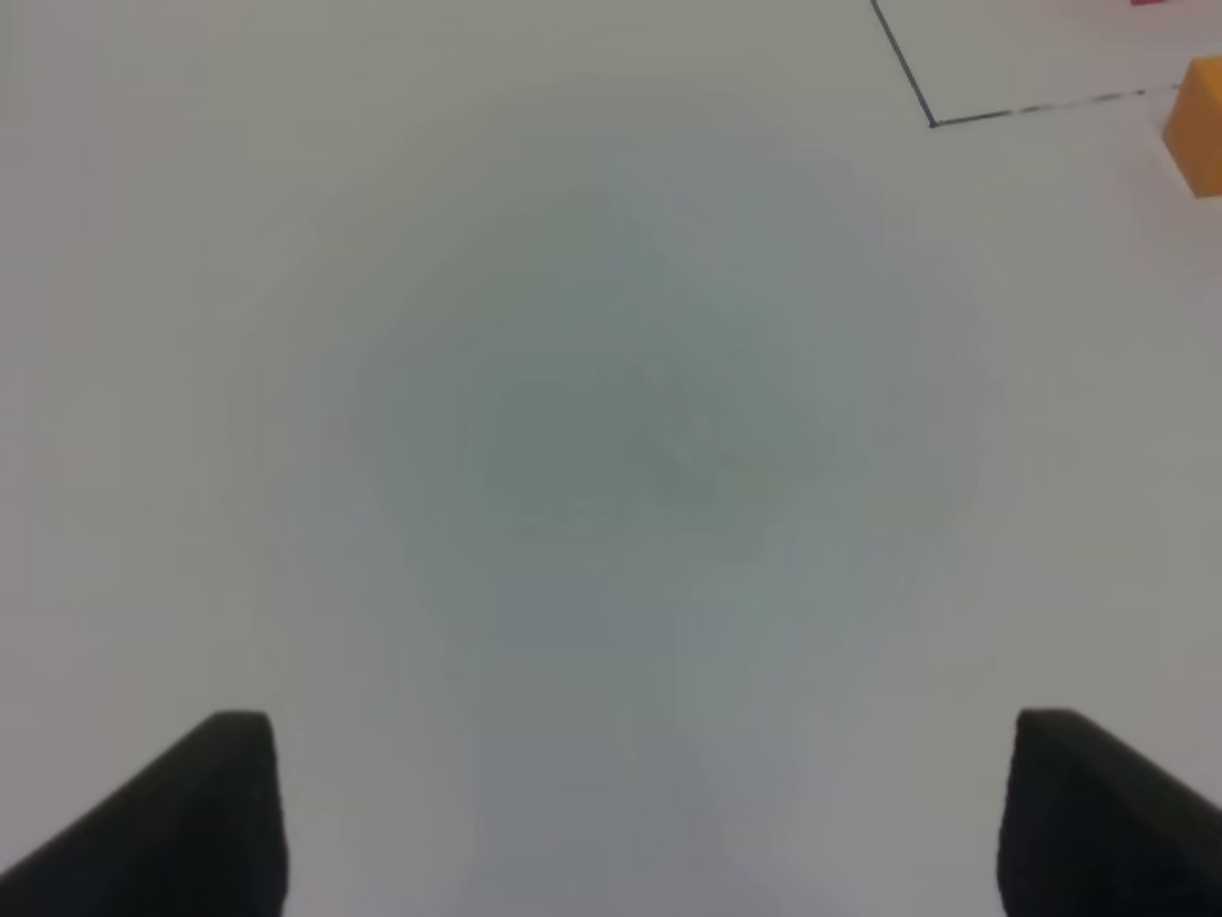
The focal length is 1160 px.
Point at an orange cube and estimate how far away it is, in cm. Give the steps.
Location: (1200, 127)
Edge pixels: (1192, 60), (1192, 191)
Size in pixels = 191 - 60 = 131 px
Physical size ~ 5.5 cm
Distance = focal length * physical size / size in pixels = 1160 * 5.5 / 131 = 48.7 cm
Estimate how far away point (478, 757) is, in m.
0.365
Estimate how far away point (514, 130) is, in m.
0.534
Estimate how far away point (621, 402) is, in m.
0.442
